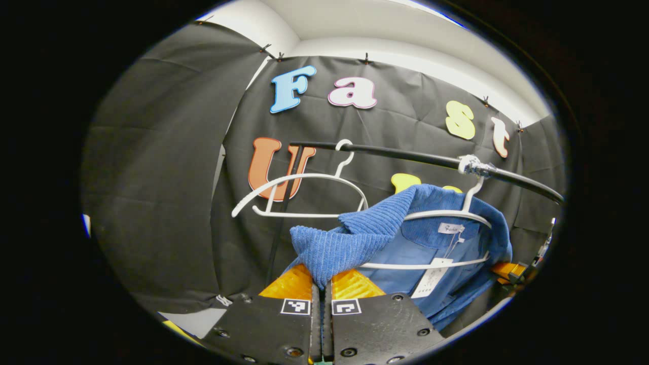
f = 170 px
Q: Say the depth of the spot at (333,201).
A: It's roughly 0.616 m from the lens.
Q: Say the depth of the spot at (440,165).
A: It's roughly 0.190 m from the lens.
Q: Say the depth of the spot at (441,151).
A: It's roughly 0.547 m from the lens.
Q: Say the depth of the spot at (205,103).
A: It's roughly 0.505 m from the lens.
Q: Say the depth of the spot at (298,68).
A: It's roughly 0.716 m from the lens.
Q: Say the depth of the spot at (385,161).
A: It's roughly 0.591 m from the lens.
